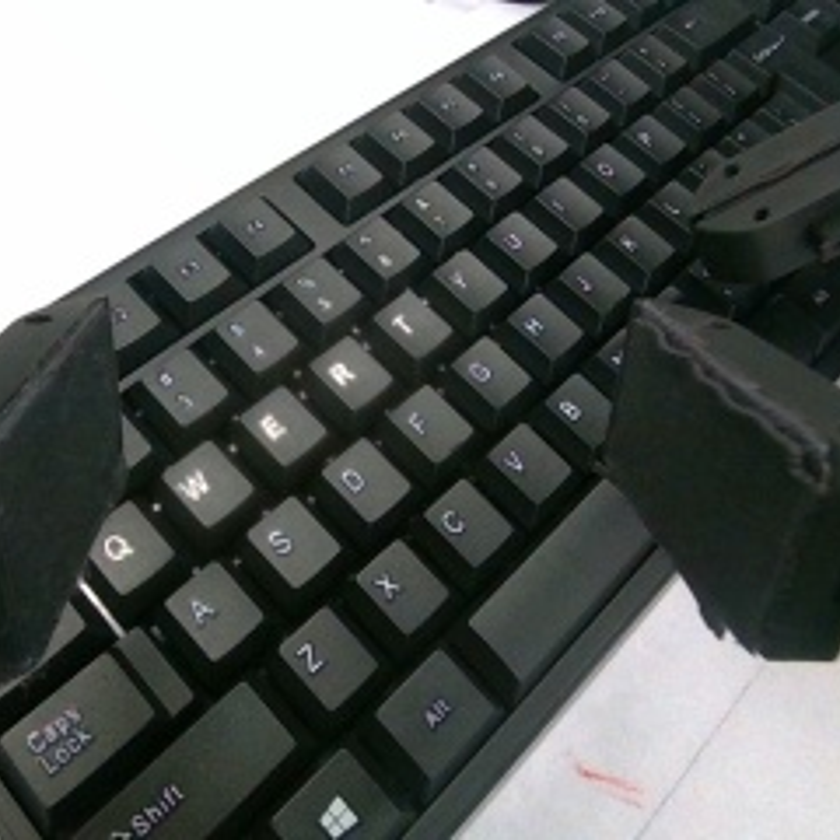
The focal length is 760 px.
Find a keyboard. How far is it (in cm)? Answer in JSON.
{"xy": [372, 572], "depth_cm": 14.0}
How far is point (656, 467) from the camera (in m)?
0.101
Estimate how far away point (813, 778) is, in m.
0.149
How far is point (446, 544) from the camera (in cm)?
14.4
